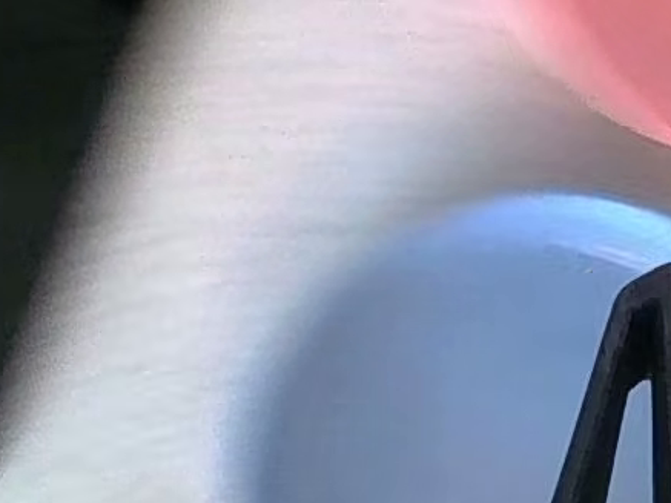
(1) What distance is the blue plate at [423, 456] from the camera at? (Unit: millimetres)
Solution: 318 mm
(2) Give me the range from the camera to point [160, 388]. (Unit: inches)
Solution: 12.4 in
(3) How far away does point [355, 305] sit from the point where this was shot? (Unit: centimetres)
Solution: 30.1 cm
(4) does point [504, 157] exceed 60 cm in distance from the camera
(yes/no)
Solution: no
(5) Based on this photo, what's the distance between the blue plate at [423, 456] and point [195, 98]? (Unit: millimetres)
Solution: 125 mm
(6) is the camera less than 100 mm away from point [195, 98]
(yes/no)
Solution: no
